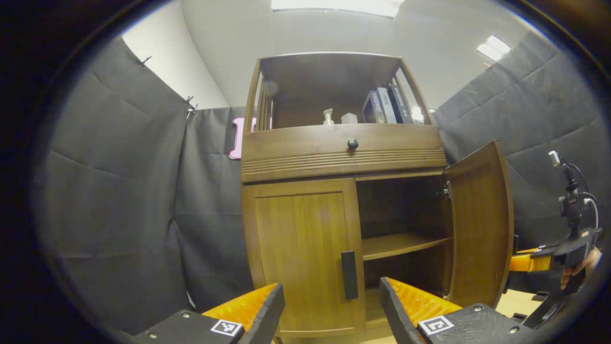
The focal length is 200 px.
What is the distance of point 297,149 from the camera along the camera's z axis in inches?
14.37

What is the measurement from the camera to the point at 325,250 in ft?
1.03

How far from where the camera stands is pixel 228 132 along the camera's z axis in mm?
933

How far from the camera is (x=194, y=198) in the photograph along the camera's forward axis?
80.5 cm

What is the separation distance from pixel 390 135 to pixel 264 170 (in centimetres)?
25.1

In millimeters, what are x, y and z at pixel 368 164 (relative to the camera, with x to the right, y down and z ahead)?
(112, -17, 331)

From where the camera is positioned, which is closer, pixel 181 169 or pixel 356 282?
pixel 356 282

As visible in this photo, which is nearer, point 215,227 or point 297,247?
point 297,247

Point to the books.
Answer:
[387, 106]

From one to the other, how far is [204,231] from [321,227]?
2.290ft

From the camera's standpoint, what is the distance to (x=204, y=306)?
24.87 inches

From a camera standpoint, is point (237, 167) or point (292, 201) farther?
point (237, 167)

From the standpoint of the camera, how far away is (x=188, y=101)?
957 millimetres

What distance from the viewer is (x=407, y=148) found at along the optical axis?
31.9 centimetres

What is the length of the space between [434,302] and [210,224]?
35.55 inches

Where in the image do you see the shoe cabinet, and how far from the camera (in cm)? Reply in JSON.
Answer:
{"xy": [342, 149], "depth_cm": 35.3}

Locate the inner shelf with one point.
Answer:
(404, 243)

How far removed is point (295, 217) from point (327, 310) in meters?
0.23

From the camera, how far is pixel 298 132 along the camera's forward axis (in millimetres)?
376

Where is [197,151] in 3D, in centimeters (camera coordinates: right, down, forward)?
(-56.0, -12.9, 87.3)
